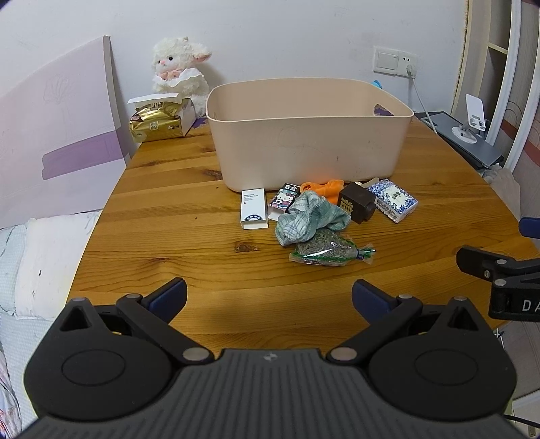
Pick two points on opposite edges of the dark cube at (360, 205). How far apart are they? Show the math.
Actual size: about 5.1 cm
Opposite edges: (340, 192), (373, 214)
Size in pixels = sqrt((373 - 340)^2 + (214 - 192)^2) = 40 px
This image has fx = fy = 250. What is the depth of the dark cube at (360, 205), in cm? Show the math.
Depth = focal length * actual size / size in pixels = 250 * 5.1 / 40 = 31.9 cm
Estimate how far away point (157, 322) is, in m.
0.07
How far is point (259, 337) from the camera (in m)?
0.22
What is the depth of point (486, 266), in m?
0.12
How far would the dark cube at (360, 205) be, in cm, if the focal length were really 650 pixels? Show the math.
Depth = focal length * actual size / size in pixels = 650 * 5.1 / 40 = 82.9 cm
